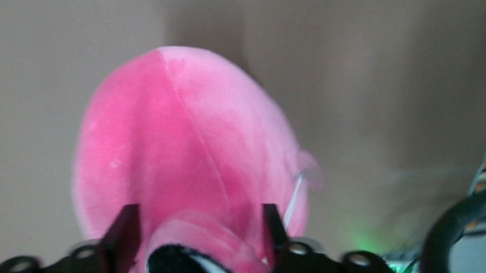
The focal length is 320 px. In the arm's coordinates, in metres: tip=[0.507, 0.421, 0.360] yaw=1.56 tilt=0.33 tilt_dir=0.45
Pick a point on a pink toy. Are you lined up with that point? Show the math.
Pink toy: at (184, 140)
Spot straight below the gripper: (198, 209)
Error right in the picture ≈ -0.003 m
Error up in the picture ≈ 0.022 m
Picture right, in the arm's axes = (cos(yaw), sin(yaw)) = (cos(1.56), sin(1.56)) = (0.011, 1.000)
Picture up, in the arm's axes = (-sin(yaw), cos(yaw)) = (-1.000, 0.011)
Move = error right × picture right + error up × picture up = -0.003 × (0.011, 1.000) + 0.022 × (-1.000, 0.011) = (-0.022, -0.003) m
Target = tip + move = (0.507, 0.421) + (-0.022, -0.003) = (0.485, 0.418) m
Length of the move = √((-0.022)² + (-0.003)²) = 0.022 m
Lined up (within 0.02 m)? 0.022 ≥ 0.02, so no
